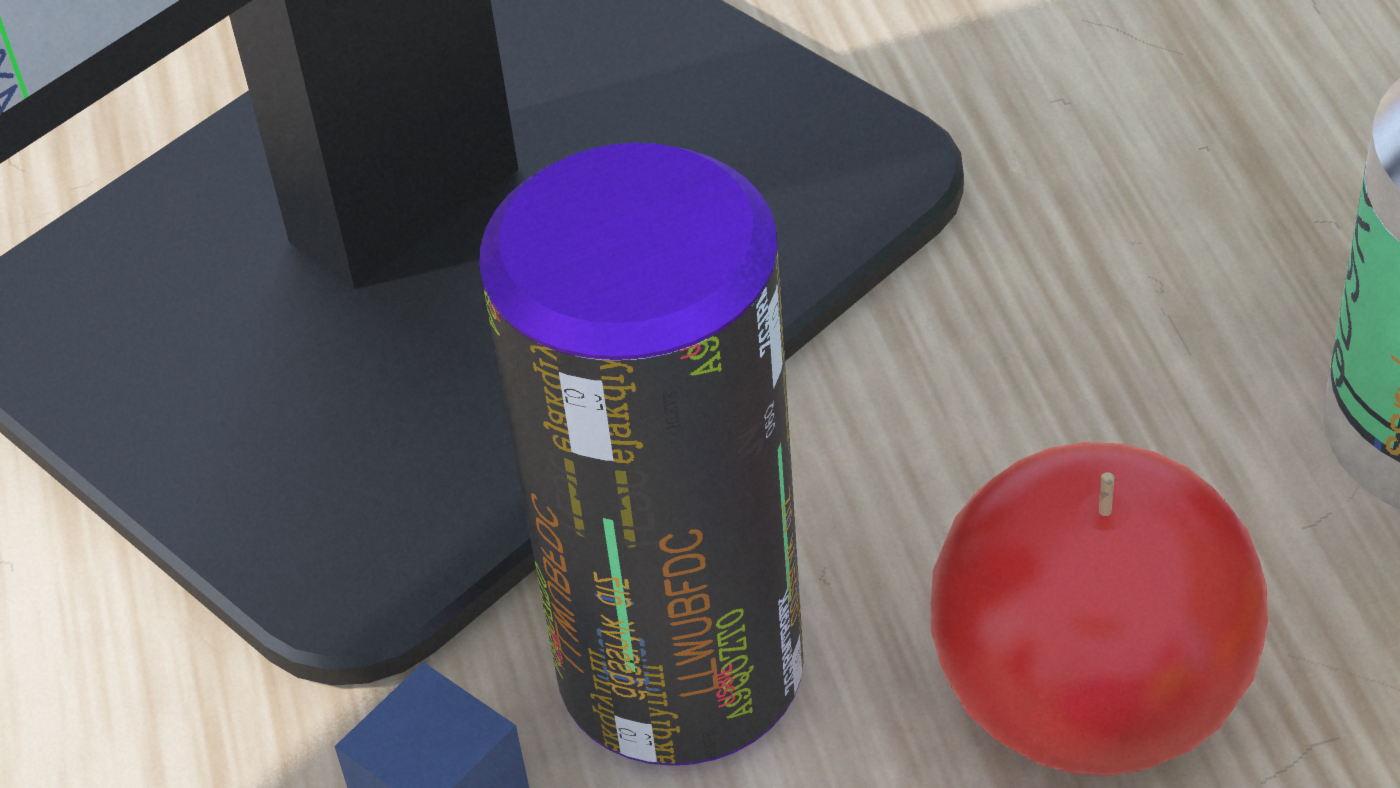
Comparing the can located at [652, 443] with pixel [1059, 347], the nearer to the camera is the can located at [652, 443].
Pixel [562, 440] and pixel [18, 395] differ in depth, and the closer of them is pixel [562, 440].
In this image, the depth of pixel [491, 417] is roughly 59 centimetres.
Ranking pixel [504, 8] and pixel [1101, 642] by depth, the farther comes out as pixel [504, 8].
The z-distance from the camera to pixel [1328, 744] is 52 centimetres.
The can located at [652, 443] and pixel [504, 8] sit about 26 centimetres from each other.
